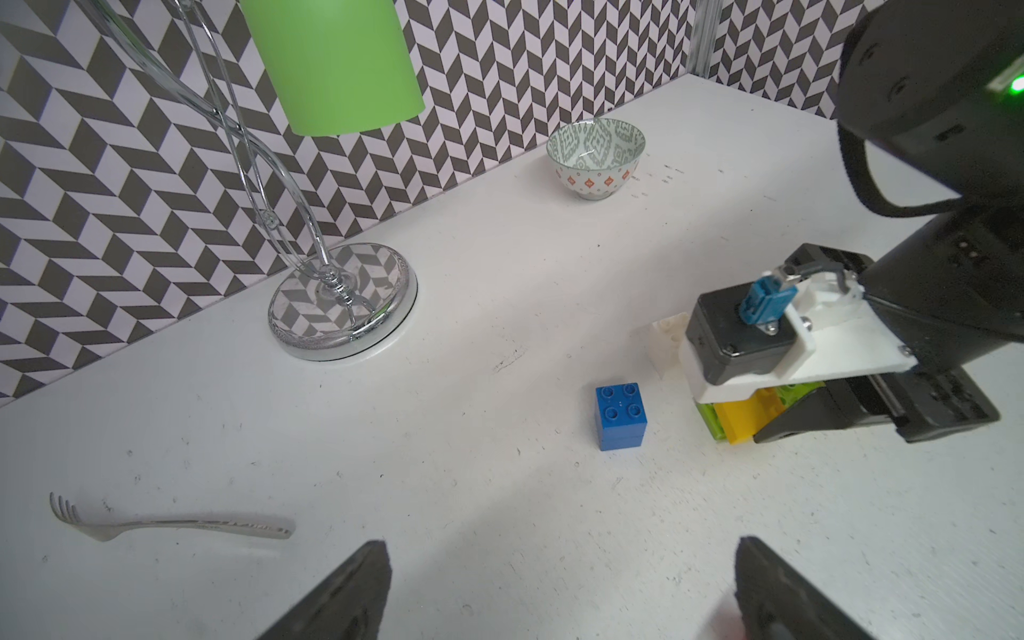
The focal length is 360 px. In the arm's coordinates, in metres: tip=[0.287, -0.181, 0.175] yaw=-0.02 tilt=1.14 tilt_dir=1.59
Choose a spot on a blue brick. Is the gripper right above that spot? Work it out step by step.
Blue brick: pixel (620, 418)
Going straight down, the gripper lands at: (562, 601)
Error right in the image ≈ 0.046 m
Error up in the image ≈ 0.095 m
Image right, in the arm's axes = (cos(yaw), sin(yaw)) = (cos(-0.02), sin(-0.02)) = (1.000, -0.020)
Image up, in the arm's axes = (-sin(yaw), cos(yaw)) = (0.020, 1.000)
Move = error right · image right + error up · image up = 0.046 · (1.000, -0.020) + 0.095 · (0.020, 1.000) = (0.048, 0.094) m
Target = tip + move = (0.287, -0.181) + (0.048, 0.094) = (0.335, -0.087) m
Length of the move = √(0.048² + 0.094²) = 0.106 m
Lined up (within 0.02 m)? 0.106 ≥ 0.02, so no
